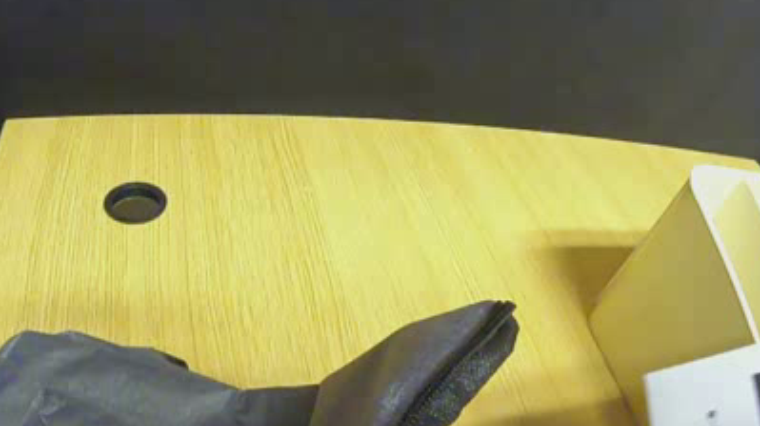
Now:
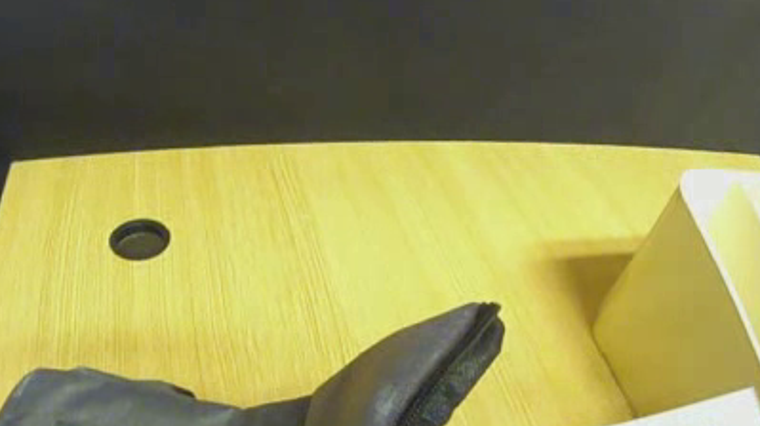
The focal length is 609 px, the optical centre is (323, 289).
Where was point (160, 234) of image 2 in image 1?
[157, 199]
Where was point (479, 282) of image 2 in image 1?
[478, 266]
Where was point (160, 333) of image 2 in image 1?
[153, 299]
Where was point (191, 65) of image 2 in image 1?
[201, 30]
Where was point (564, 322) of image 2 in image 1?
[562, 310]
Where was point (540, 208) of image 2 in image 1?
[541, 196]
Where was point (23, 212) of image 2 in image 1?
[16, 169]
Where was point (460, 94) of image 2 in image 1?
[468, 77]
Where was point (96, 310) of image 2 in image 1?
[86, 273]
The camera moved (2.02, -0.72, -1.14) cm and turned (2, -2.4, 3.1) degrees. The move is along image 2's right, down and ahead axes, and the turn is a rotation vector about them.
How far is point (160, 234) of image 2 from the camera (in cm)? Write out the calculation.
Match in image 1: (157, 199)
Lens distortion: too large to triangulate
Depth ≈ 56.9 cm
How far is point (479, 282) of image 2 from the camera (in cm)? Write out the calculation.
Match in image 1: (478, 266)
Lens distortion: small
With the camera's turn undone = (478, 266) rotated by (-2, 2.4, -3.1) degrees = (504, 278)
Parallax in x = 504 - 479 = 25 px
Pixels from centre = 504 - 323 = 181 px
Depth = (focal length * move right - pixels from centre * move ahead) / parallax = (609 * 2.02 - 181 * (-1.14)) / 25 = (1230.18 - (-206.34)) / 25 = 1436.52 / 25 = 57.5 cm
